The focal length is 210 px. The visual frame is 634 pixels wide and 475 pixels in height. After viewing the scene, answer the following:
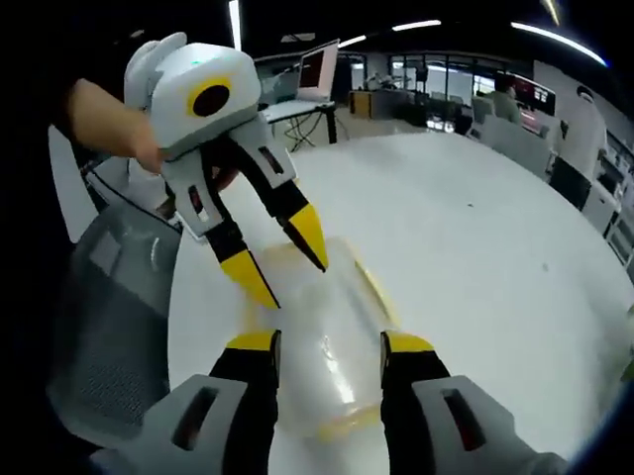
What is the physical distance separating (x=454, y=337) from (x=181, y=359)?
33.6 cm

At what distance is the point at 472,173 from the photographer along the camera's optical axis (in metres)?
0.48

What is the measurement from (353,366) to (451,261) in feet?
0.67

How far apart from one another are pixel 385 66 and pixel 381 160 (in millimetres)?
4968

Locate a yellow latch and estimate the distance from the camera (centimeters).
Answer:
(373, 285), 25.9 centimeters

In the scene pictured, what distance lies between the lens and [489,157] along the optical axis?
23.36 inches

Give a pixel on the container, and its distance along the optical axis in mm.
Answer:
(327, 332), 220 mm

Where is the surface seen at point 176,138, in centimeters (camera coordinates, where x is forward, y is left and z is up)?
(8.8, 8.5, 5.9)

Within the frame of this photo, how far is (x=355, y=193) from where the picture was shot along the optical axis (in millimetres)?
425

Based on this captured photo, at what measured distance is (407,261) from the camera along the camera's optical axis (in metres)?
0.28

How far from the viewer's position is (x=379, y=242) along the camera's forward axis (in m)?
0.31

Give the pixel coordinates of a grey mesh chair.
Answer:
(109,297)

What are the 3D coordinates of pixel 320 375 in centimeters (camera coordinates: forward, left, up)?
(18.3, 0.4, -13.7)

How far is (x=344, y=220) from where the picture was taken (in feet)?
1.19

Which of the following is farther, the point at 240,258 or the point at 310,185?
the point at 310,185

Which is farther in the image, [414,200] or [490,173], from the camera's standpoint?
[490,173]

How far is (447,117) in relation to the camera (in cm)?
332.5

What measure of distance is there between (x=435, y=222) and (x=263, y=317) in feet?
1.04

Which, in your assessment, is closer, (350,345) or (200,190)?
(200,190)

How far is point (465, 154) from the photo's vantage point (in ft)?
1.95
